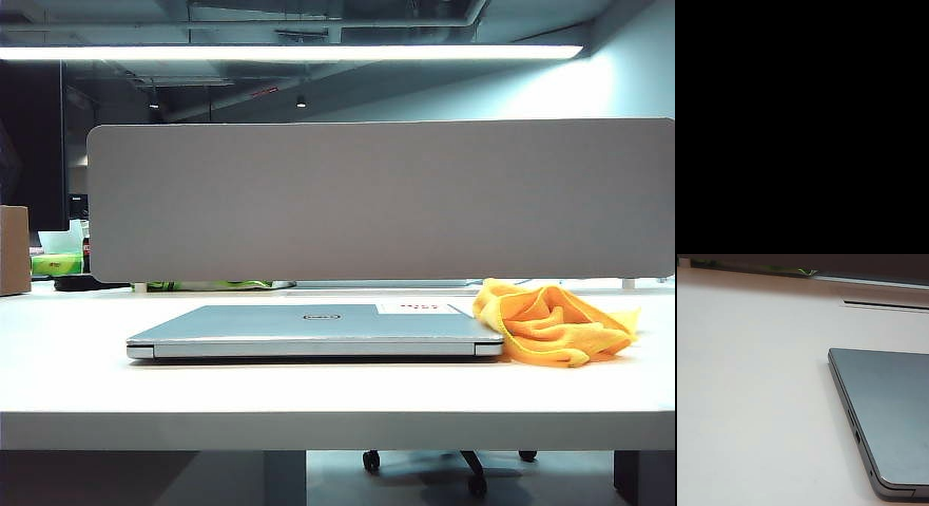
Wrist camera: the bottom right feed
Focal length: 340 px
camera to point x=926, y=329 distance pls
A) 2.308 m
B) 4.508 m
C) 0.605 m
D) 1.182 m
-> C) 0.605 m
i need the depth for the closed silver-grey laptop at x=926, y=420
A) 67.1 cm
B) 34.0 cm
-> B) 34.0 cm
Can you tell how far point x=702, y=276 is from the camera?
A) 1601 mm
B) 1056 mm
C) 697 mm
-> C) 697 mm
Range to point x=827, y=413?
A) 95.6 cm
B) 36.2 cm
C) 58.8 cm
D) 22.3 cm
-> B) 36.2 cm
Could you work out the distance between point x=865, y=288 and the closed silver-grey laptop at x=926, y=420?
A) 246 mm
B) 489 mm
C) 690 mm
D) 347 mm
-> B) 489 mm
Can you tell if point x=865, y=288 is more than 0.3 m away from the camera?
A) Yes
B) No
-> A) Yes
